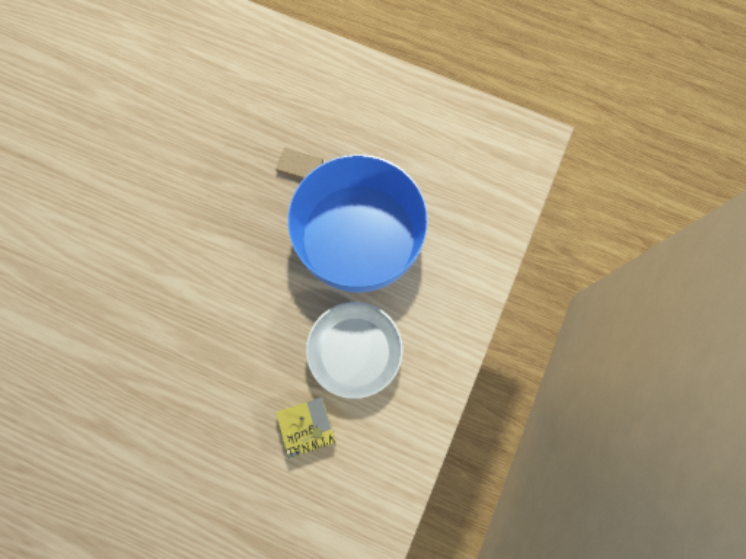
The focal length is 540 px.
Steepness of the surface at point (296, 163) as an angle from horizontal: 0°
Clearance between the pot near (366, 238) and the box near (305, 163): 0.025 m
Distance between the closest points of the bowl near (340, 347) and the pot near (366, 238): 0.016 m
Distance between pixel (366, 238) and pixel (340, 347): 0.190 m
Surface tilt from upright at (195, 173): 90°
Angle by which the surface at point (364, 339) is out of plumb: 90°
